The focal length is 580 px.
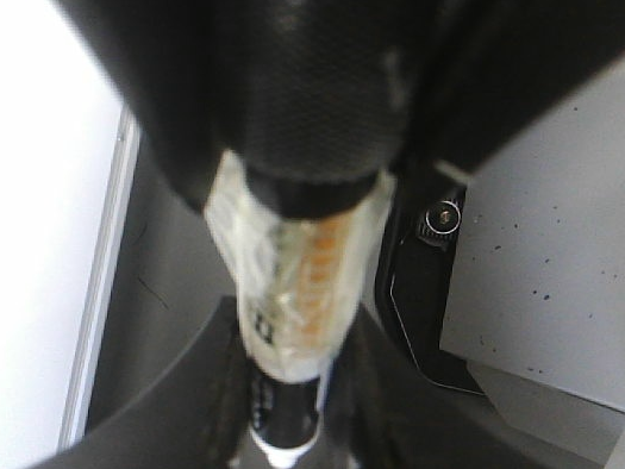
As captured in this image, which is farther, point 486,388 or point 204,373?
point 486,388

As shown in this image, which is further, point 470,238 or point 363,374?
point 470,238

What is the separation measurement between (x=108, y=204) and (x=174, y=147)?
337 mm

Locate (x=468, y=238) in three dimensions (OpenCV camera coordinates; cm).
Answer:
(21.2, 0.5, 80.6)

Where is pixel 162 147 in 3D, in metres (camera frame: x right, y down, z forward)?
(-0.016, -0.009, 0.061)

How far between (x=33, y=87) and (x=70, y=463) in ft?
1.01

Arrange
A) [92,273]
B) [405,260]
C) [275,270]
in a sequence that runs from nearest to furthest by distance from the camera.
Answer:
[275,270], [92,273], [405,260]

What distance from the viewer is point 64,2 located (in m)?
0.04

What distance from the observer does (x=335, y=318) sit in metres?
0.09

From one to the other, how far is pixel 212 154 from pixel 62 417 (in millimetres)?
370

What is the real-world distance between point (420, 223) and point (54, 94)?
63.4 cm

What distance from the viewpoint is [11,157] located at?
317mm

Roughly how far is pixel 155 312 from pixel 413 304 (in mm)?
467

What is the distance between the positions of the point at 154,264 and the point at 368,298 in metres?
0.39

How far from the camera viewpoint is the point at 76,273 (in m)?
0.37

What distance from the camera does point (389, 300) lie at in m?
0.96

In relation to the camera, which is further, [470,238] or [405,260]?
[405,260]

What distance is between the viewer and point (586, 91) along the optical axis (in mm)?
609

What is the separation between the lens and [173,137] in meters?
0.06

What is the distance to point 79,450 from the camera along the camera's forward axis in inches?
2.52

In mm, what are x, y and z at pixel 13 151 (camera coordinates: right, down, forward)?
(-165, -46, 317)

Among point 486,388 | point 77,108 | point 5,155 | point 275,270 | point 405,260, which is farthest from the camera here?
point 405,260

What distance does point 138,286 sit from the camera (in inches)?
41.86
